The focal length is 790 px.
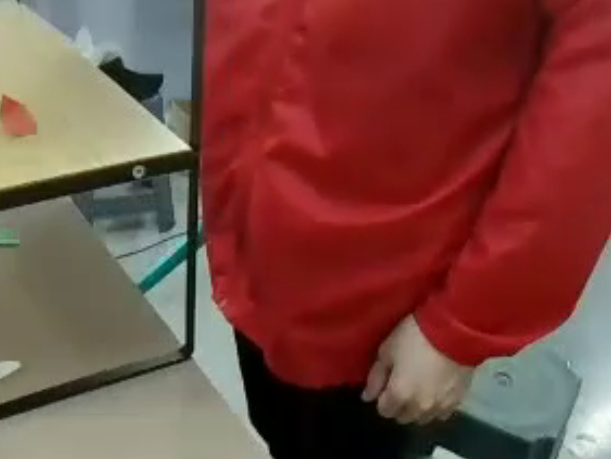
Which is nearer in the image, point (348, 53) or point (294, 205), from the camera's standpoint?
point (348, 53)

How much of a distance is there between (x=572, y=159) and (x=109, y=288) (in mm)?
365

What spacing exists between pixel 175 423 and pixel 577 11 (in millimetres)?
380

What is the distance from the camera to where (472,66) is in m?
0.535

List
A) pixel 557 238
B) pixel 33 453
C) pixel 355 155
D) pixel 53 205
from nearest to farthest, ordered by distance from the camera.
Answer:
pixel 33 453, pixel 557 238, pixel 355 155, pixel 53 205

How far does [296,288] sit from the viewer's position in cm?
64.4

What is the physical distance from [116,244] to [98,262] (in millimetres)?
1587

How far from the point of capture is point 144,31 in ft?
8.216

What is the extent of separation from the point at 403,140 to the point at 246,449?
0.805 ft

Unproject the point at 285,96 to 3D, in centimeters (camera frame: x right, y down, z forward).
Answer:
(-1.4, -10.3, 60.1)

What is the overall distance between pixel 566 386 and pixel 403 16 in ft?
3.133

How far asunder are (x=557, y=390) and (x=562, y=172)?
2.815 feet

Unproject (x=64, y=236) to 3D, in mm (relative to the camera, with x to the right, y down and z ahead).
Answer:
(-213, 3, 672)

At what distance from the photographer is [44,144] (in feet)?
1.485

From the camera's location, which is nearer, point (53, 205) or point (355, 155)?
point (355, 155)

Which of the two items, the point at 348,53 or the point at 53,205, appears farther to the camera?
the point at 53,205

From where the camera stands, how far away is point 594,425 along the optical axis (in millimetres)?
1876

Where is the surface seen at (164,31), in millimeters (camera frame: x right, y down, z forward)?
(-467, -677, 2571)

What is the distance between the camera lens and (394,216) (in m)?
0.586

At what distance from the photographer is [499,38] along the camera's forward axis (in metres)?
0.527

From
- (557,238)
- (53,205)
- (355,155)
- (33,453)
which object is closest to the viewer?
(33,453)

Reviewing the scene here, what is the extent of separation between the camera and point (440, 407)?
637 mm

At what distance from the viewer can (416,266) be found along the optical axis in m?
0.607
